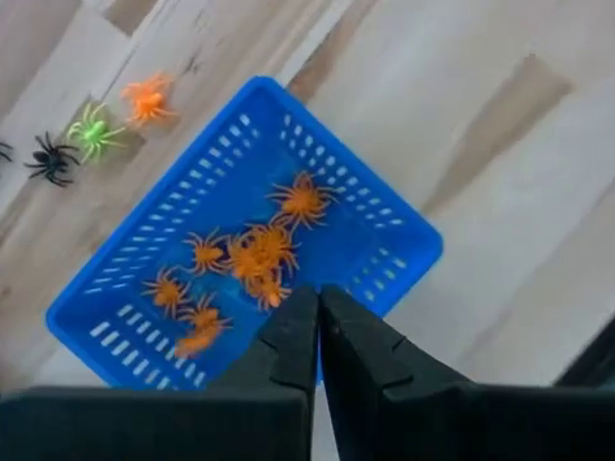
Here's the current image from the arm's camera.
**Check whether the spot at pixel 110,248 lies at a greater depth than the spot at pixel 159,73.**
no

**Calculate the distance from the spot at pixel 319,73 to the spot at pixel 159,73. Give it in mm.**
91 millimetres

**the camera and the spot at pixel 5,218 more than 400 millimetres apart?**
no

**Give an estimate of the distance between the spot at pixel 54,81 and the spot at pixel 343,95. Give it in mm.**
167 millimetres

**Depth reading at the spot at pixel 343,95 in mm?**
239 millimetres

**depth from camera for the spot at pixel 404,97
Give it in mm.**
240 millimetres

